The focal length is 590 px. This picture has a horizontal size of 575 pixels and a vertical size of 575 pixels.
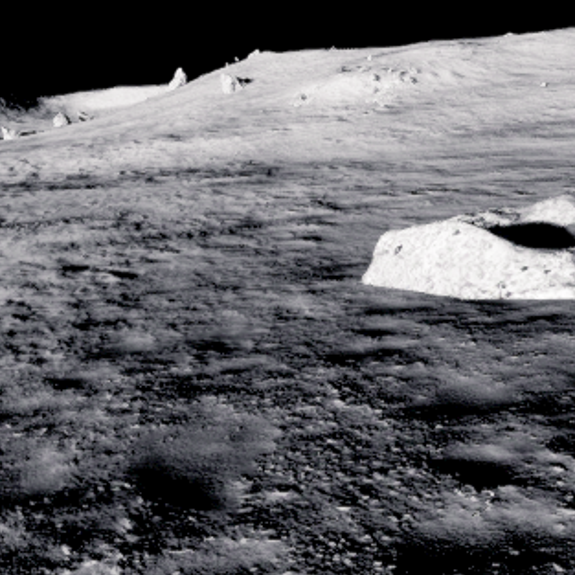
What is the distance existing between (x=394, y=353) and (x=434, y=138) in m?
35.1

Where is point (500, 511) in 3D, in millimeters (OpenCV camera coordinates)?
(1399, 1470, 3557)

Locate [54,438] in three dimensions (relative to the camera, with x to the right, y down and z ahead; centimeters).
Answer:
(-232, 157, 630)

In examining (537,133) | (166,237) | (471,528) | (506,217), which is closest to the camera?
(471,528)

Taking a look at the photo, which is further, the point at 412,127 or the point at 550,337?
the point at 412,127

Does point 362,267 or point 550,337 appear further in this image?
point 362,267

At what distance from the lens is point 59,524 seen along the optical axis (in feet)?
14.9

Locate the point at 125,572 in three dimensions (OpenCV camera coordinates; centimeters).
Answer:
(-102, 183, 378)

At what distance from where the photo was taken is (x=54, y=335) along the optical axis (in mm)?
10917

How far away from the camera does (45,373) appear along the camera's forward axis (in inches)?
346

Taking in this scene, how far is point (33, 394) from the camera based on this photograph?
7925mm

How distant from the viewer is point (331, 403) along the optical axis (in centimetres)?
591

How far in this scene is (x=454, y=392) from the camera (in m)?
5.60

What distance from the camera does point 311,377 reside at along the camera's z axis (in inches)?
267

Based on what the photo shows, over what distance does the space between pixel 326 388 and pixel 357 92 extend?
54626mm

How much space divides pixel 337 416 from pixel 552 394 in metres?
2.06

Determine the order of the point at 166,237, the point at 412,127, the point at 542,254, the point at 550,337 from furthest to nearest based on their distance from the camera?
the point at 412,127
the point at 166,237
the point at 542,254
the point at 550,337

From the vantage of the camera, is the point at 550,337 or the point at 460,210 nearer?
the point at 550,337

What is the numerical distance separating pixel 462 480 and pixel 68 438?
13.4 feet

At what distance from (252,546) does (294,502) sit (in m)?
0.53

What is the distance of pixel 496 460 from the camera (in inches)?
165

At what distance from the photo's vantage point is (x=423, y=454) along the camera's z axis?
4.50m

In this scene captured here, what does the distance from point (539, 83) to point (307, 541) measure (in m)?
56.1
